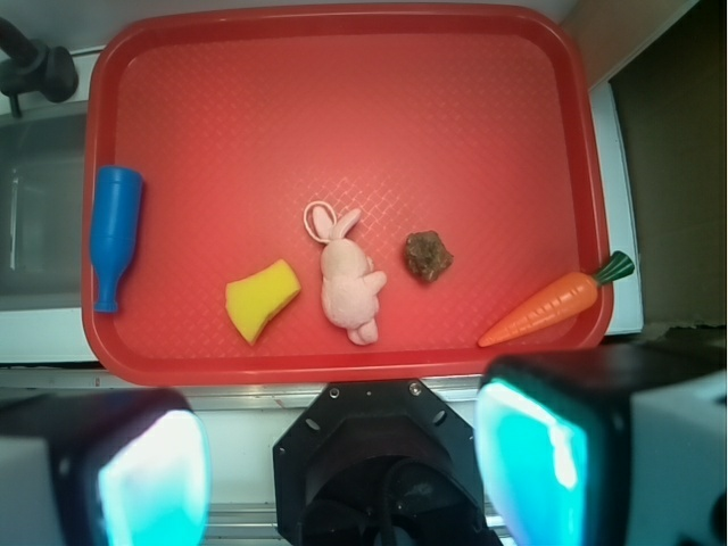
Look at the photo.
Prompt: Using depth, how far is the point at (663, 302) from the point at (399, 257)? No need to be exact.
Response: ~21 cm

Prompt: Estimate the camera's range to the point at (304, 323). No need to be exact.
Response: ~29 cm

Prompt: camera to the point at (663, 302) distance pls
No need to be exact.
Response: ~28 cm

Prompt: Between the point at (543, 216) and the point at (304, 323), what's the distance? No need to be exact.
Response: ~21 cm

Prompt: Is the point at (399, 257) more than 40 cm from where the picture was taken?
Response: No

